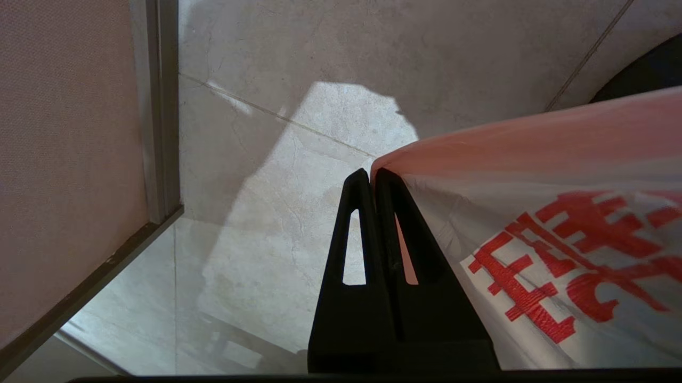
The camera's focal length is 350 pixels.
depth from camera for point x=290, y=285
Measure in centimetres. Roughly 47.7 centimetres.
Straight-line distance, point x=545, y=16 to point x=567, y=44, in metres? It's about 0.026 metres.
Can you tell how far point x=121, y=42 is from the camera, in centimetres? About 26.6 centimetres from the camera.
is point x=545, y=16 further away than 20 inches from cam nope
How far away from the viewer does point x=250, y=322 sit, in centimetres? About 55.8 centimetres.
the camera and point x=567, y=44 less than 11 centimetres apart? nope
